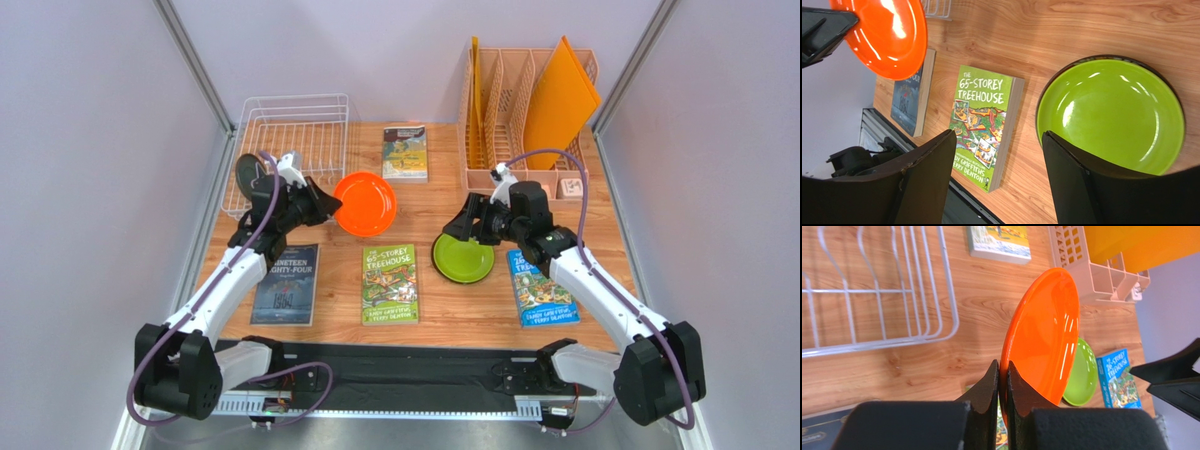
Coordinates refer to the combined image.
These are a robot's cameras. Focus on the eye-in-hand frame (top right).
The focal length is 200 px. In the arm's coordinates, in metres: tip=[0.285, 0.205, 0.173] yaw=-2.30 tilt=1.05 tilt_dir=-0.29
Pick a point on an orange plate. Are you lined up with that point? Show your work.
Orange plate: pixel (890, 37)
Going straight down, the gripper lands at: (1066, 125)
Gap right in the picture ≈ -0.177 m
Gap up in the picture ≈ 0.115 m
Picture right, in the arm's axes = (cos(yaw), sin(yaw)) = (cos(-2.30), sin(-2.30)) = (-0.666, -0.746)
Picture up, in the arm's axes = (-sin(yaw), cos(yaw)) = (0.746, -0.666)
Move = gap right * picture right + gap up * picture up = -0.177 * (-0.666, -0.746) + 0.115 * (0.746, -0.666) = (0.204, 0.055) m
Goal = tip + move = (0.285, 0.205) + (0.204, 0.055) = (0.489, 0.260) m
Length of the move = sqrt(0.204^2 + 0.055^2) = 0.211 m
Lined up (within 0.02 m)? 0.211 >= 0.02, so no
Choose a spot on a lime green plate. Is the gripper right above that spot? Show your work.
Lime green plate: pixel (1110, 112)
Going straight down, the gripper lands at: (1066, 125)
Gap right in the picture ≈ 0.054 m
Gap up in the picture ≈ 0.016 m
Picture right, in the arm's axes = (cos(yaw), sin(yaw)) = (cos(-2.30), sin(-2.30)) = (-0.666, -0.746)
Picture up, in the arm's axes = (-sin(yaw), cos(yaw)) = (0.746, -0.666)
Move = gap right * picture right + gap up * picture up = 0.054 * (-0.666, -0.746) + 0.016 * (0.746, -0.666) = (-0.024, -0.051) m
Goal = tip + move = (0.285, 0.205) + (-0.024, -0.051) = (0.261, 0.154) m
Length of the move = sqrt((-0.024)^2 + (-0.051)^2) = 0.056 m
Lined up (within 0.02 m)? 0.056 >= 0.02, so no
